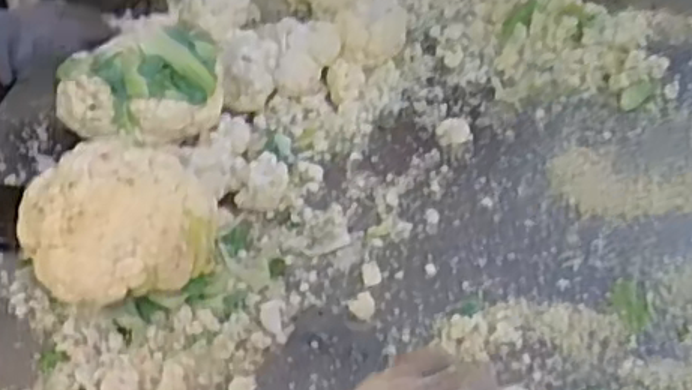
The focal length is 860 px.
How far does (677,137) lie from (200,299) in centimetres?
63.3

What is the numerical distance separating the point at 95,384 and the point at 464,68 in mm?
673

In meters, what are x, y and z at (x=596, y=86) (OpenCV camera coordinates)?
(0.333, -0.145, 1.148)

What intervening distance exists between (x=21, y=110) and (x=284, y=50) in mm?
331

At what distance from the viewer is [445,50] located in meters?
1.20

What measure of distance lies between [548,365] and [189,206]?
35.9 cm

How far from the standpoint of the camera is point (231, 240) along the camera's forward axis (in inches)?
34.54

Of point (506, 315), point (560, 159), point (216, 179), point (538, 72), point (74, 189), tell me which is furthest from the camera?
point (538, 72)

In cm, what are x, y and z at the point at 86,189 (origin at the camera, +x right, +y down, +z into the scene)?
(-22.6, -0.5, 73.8)

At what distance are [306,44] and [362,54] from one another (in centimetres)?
7.4

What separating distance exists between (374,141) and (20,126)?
0.43 metres

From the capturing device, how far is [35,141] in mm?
992

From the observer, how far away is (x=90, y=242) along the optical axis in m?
0.72

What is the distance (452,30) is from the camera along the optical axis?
48.44 inches

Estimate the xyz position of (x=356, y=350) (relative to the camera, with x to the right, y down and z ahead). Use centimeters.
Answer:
(1.0, 14.4, 79.2)

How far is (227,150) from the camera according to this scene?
94.5 cm

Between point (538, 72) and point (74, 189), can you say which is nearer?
point (74, 189)

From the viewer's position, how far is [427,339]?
31.64 inches

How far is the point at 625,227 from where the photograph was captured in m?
0.94

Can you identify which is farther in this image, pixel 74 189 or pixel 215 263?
pixel 215 263

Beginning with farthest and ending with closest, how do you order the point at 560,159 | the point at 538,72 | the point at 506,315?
1. the point at 538,72
2. the point at 560,159
3. the point at 506,315

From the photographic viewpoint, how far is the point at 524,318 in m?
0.83

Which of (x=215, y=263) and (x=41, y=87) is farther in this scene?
(x=41, y=87)
